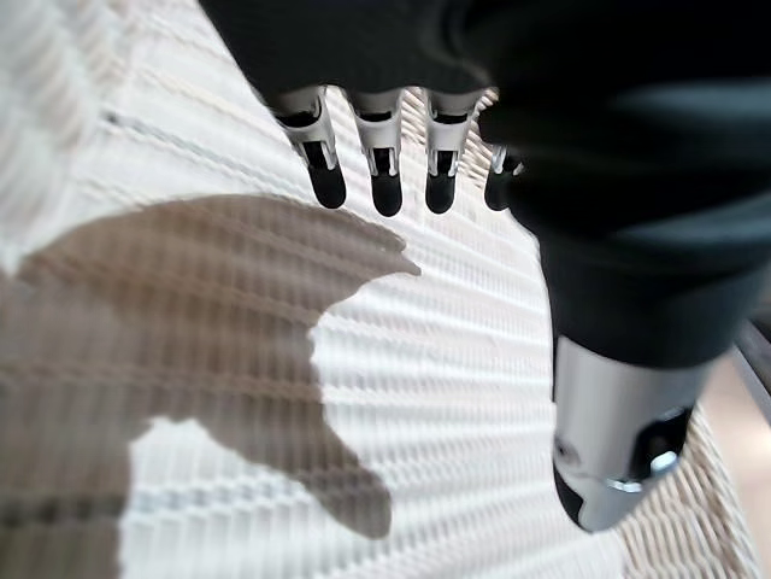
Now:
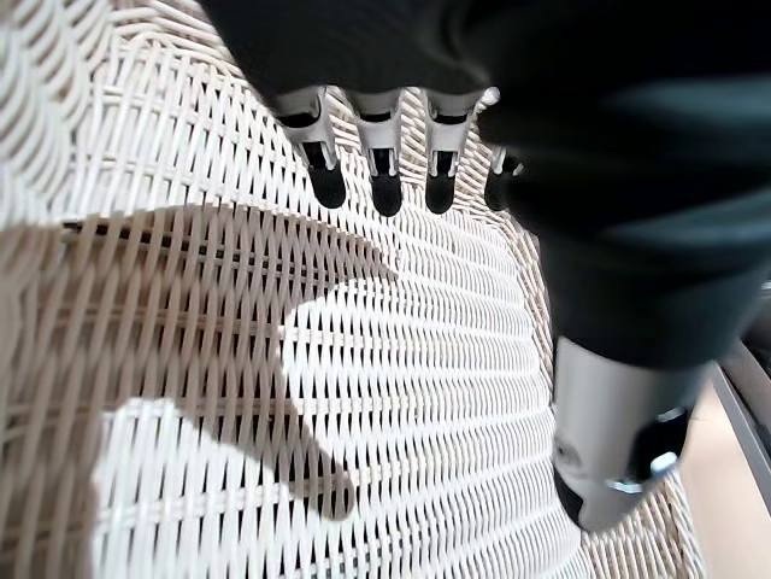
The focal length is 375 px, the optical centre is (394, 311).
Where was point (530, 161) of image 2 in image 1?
on the gripper
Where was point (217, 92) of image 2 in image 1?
hidden
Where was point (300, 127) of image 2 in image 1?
on the gripper
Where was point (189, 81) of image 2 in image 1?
hidden
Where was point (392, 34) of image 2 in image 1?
on the gripper
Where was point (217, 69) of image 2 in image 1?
hidden
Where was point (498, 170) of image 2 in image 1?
on the gripper
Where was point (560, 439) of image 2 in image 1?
on the gripper
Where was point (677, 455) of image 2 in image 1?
on the gripper
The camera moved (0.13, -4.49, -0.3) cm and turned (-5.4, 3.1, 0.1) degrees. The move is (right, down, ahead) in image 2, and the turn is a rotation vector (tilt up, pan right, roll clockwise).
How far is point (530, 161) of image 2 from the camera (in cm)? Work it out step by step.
Same point in image 1: it moves with the camera, so can't triangulate
Estimated depth ≈ 5.6 cm
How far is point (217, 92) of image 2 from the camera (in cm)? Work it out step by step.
Same point in image 1: hidden, so can't triangulate
Estimated depth ≈ 15.5 cm
